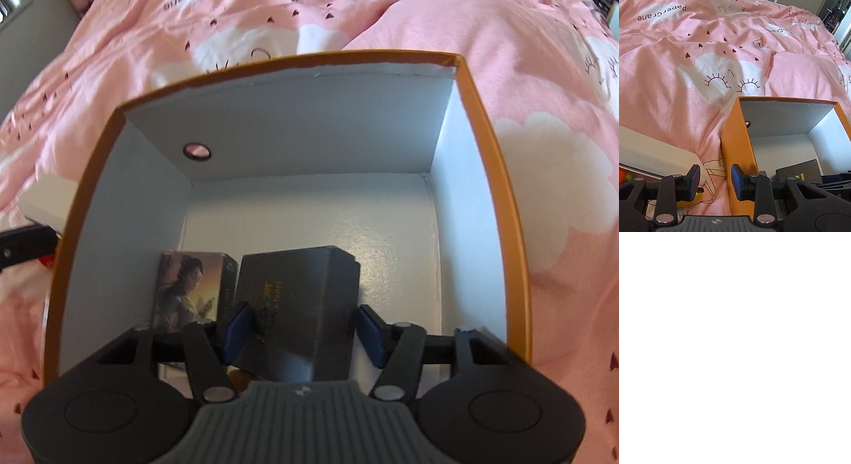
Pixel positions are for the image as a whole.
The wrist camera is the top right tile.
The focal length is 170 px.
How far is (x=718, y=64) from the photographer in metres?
0.373

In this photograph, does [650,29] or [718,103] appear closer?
[718,103]

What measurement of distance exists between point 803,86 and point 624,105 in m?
0.372

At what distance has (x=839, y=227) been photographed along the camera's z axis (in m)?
0.048

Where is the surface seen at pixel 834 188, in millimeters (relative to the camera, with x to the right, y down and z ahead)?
(111, 75, 153)

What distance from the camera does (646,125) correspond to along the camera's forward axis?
0.773 ft

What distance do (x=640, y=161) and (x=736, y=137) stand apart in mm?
121

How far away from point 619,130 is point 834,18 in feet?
14.587

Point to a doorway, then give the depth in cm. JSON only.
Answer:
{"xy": [841, 8], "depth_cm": 309.0}

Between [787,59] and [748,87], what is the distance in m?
0.158

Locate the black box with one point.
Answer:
[799,174]

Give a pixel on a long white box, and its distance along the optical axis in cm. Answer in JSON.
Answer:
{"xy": [641, 151], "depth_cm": 18.0}

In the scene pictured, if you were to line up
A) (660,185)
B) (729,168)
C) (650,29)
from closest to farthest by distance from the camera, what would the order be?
(660,185) → (729,168) → (650,29)

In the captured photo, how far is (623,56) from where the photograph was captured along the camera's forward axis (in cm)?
26.4

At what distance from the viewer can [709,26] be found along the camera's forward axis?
482 mm

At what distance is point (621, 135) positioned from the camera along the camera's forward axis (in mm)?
177

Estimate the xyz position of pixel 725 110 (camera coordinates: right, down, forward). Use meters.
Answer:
(-0.017, -0.011, 0.332)

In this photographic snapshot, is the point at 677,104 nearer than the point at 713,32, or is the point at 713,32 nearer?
the point at 677,104

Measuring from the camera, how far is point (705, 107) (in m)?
0.302

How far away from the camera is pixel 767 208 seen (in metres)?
0.067
